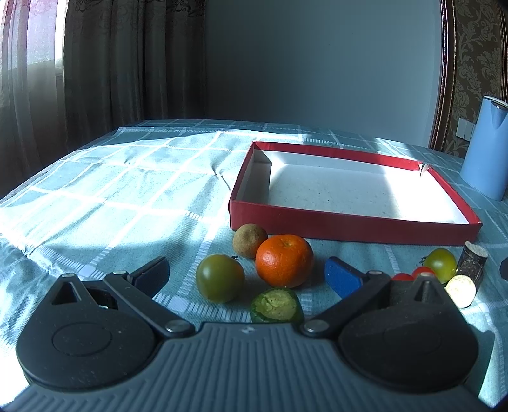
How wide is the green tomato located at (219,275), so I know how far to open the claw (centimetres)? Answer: 3.3 centimetres
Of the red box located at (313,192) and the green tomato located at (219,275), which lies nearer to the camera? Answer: the green tomato
